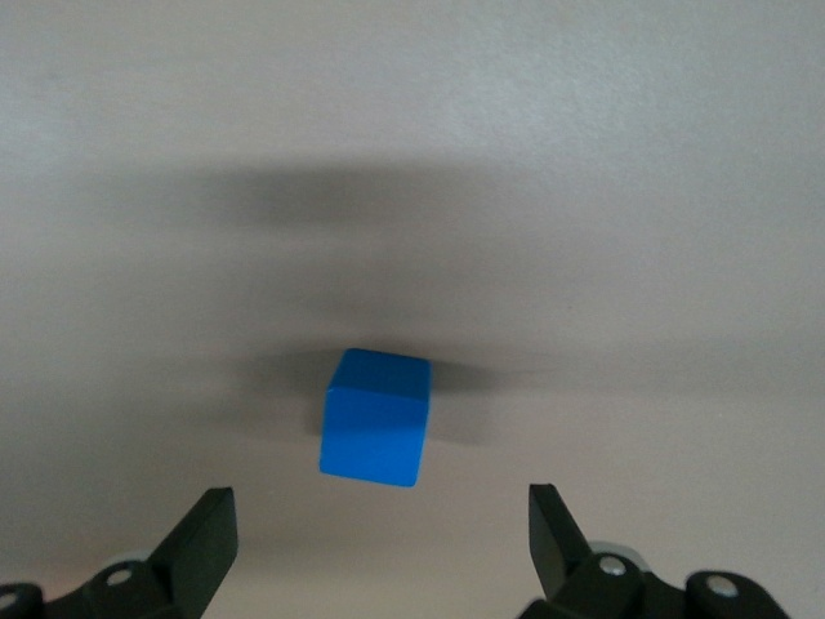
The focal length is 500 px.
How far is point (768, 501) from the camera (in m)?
0.29
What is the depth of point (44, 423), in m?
0.30
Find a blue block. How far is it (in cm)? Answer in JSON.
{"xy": [377, 412], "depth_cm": 23.8}
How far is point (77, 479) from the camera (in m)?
0.32
